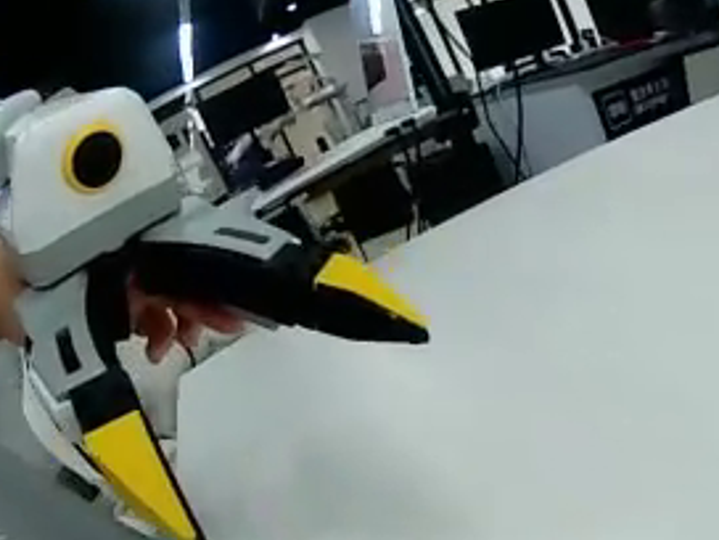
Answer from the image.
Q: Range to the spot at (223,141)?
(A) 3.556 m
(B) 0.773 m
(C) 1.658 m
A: A
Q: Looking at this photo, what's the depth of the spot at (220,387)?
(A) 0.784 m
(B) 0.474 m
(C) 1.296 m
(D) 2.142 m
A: B
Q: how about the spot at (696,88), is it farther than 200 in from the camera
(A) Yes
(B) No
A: B
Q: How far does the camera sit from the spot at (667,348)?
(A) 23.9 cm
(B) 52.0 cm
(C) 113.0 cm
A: A
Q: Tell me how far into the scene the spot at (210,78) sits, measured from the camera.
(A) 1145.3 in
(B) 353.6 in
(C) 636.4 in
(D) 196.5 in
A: D
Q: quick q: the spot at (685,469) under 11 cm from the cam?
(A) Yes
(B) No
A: B
